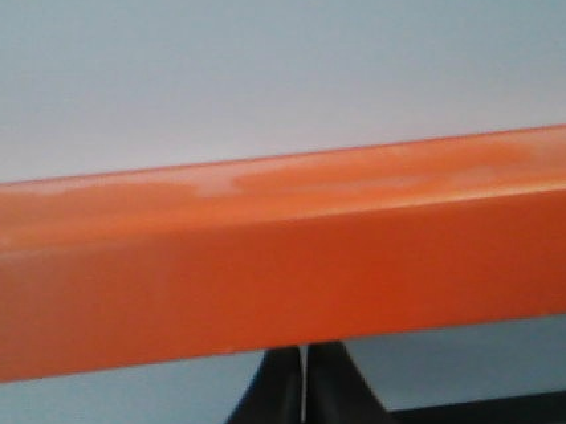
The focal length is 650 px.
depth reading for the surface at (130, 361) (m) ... 0.093
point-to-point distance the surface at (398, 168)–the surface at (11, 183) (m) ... 0.067
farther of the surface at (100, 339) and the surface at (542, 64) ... surface at (542, 64)
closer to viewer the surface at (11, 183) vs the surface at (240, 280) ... surface at (240, 280)
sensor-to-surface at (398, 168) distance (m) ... 0.108
